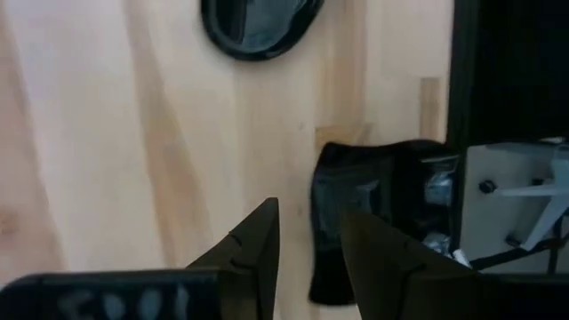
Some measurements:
What depth would a depth sensor at the camera report for pixel (334, 184)?
Answer: I'd say 0.173 m.
Estimate the camera's range to pixel (211, 146).
Answer: Estimated at 0.150 m.
Guess how far pixel (317, 108) is from the lens.
Answer: Estimated at 0.164 m.
Tell me the distance from the viewpoint to pixel (364, 301).
Answer: I'd say 0.082 m.
please estimate depth for pixel (424, 106)
Answer: Close to 0.185 m.
